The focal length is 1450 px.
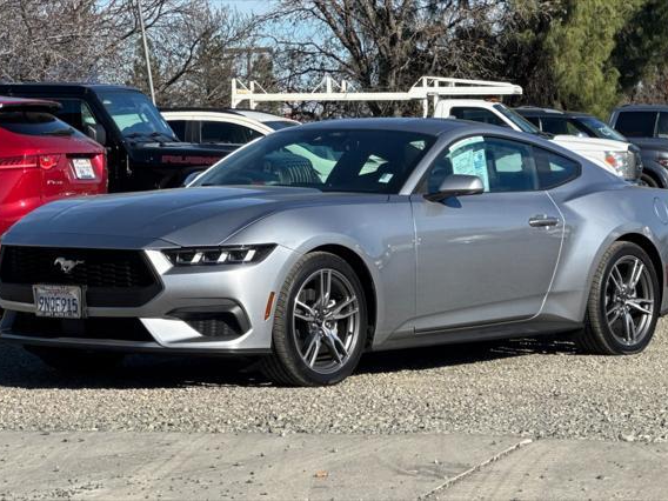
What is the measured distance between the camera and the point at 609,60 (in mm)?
38527

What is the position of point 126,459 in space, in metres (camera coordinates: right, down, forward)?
(-0.84, 0.85, 5.92)

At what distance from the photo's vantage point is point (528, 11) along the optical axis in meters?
35.0

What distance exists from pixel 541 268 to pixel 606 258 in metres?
0.57

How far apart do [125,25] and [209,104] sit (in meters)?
8.00

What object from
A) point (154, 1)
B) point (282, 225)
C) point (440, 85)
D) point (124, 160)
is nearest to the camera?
point (282, 225)

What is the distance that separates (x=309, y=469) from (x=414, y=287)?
2.34m

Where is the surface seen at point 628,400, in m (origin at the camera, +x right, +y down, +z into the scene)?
(1.48, 0.75, 7.29)

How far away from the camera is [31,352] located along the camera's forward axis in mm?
8204

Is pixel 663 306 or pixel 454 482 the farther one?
pixel 663 306

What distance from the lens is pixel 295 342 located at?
7.40 m

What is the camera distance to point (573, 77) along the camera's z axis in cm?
3650

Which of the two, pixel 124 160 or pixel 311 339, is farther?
pixel 124 160

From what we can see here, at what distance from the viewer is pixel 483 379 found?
8.07 m

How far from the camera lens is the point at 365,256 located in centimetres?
765

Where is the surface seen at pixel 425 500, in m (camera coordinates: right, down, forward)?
(0.33, 0.91, 5.28)

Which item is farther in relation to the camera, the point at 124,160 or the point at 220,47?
the point at 220,47

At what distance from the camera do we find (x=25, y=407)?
7136 mm

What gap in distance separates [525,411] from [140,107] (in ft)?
32.5

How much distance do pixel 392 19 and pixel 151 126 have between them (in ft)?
65.7

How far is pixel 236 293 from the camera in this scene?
7147 mm

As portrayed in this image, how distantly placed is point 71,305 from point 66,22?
1929cm

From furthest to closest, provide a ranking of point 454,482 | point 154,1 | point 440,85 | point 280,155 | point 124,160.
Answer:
1. point 154,1
2. point 440,85
3. point 124,160
4. point 280,155
5. point 454,482
